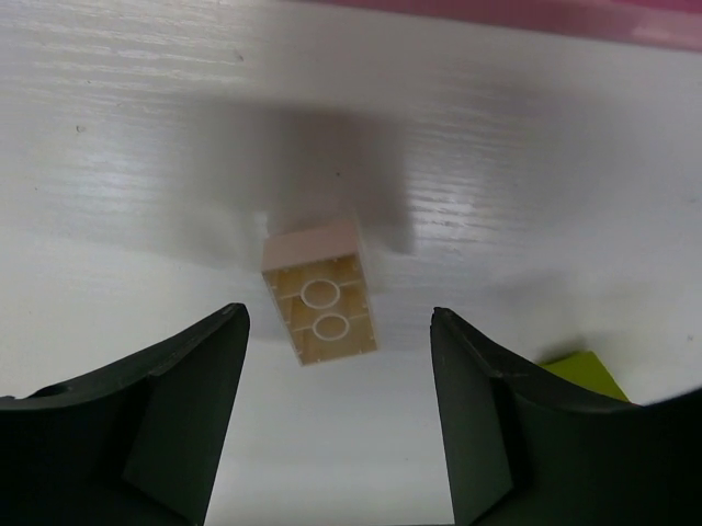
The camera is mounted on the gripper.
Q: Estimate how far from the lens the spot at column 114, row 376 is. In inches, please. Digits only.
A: 3.2
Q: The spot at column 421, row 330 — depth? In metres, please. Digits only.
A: 0.190
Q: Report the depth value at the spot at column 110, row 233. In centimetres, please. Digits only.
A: 14.8
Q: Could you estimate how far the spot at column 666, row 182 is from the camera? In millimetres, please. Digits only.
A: 156
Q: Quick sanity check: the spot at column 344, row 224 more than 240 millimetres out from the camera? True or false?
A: false
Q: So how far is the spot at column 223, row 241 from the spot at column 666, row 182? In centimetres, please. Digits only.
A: 16.3
